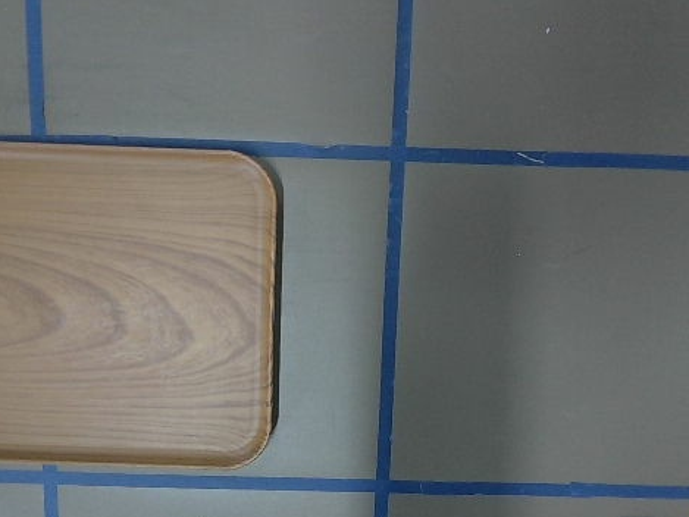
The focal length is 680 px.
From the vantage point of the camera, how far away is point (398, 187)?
1.547 feet

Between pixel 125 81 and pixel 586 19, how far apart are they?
0.310 metres

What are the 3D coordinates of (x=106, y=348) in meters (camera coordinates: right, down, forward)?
(-0.168, 0.064, 0.480)

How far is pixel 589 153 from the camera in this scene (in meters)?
0.469

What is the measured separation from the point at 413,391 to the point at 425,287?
76mm

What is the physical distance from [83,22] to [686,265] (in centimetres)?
44.3

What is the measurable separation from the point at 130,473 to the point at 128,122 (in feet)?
0.820

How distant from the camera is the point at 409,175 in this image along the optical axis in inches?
18.53

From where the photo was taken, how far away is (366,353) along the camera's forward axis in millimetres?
483

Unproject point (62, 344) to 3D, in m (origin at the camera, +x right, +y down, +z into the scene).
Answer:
(-0.199, 0.061, 0.480)

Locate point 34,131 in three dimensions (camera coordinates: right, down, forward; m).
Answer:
(-0.209, -0.086, 0.467)

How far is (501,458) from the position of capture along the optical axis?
1.612ft

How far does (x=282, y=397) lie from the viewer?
48.6cm

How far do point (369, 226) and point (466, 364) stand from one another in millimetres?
121

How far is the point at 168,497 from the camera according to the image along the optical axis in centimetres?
49.4

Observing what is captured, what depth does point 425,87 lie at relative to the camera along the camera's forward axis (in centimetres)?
46.5

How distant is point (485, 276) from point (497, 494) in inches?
6.41

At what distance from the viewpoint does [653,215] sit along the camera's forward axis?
0.473 meters
